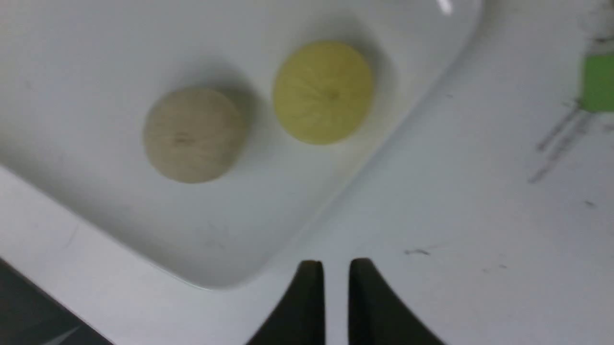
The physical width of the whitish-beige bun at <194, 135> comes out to 0.052 m.
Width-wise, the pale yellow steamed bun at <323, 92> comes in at 0.054 m.
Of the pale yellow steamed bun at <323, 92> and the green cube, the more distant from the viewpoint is the green cube.
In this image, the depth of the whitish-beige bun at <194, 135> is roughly 0.222 m.
